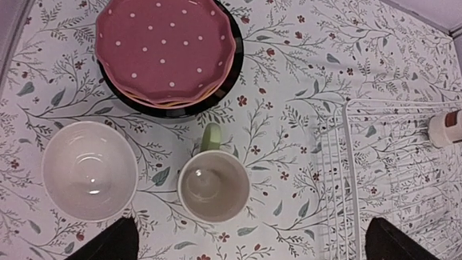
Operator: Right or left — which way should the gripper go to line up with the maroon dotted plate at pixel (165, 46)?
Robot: Left
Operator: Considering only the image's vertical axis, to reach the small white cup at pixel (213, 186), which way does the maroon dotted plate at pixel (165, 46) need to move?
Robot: Down
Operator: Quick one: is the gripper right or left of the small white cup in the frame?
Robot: Right
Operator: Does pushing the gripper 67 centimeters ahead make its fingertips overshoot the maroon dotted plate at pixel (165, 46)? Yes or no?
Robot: Yes
